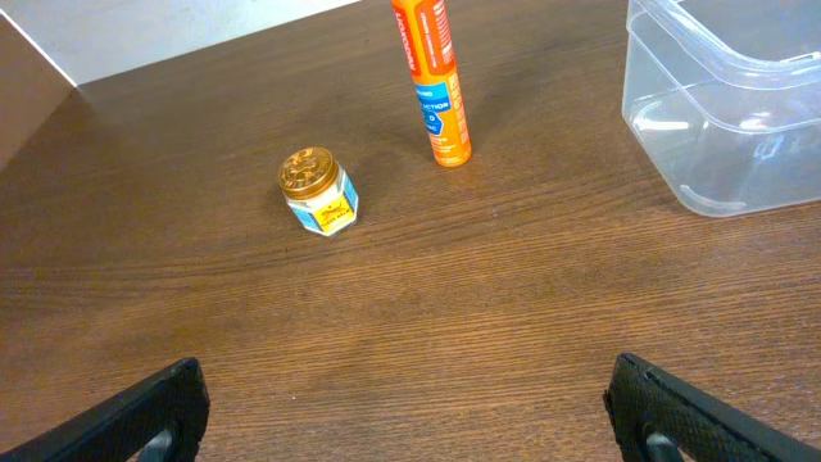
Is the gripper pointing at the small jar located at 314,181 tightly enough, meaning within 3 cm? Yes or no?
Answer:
no
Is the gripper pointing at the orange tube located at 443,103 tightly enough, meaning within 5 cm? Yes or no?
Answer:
yes
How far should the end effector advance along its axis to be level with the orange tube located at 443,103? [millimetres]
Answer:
Roughly 203 mm.
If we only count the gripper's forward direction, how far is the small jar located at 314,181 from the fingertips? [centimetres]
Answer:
18 cm along the approach axis.
